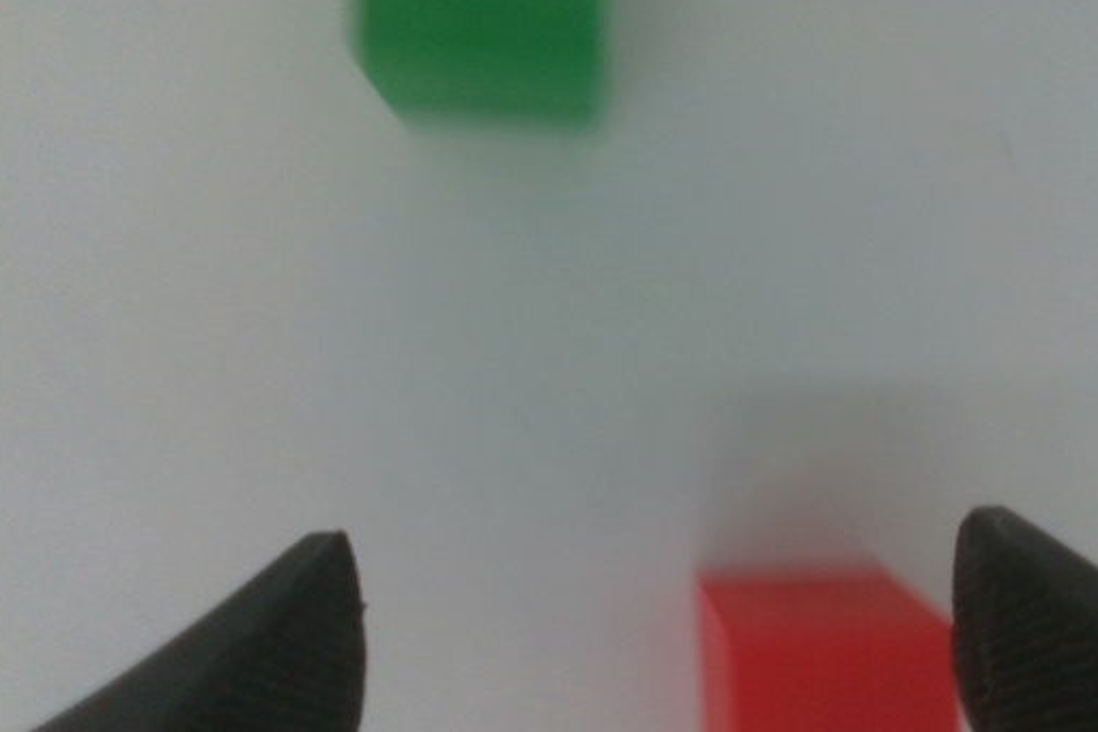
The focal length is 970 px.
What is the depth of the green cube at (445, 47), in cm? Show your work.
Real span ≈ 5.1 cm
Endpoints: (353, 47), (604, 47)
Span in pixels = 604 - 353 = 251 px
Distance = focal length × real span / span in pixels = 970 × 5.1 / 251 = 19.7 cm
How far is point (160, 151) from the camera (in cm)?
22.5
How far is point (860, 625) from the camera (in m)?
0.178
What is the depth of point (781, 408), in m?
0.236
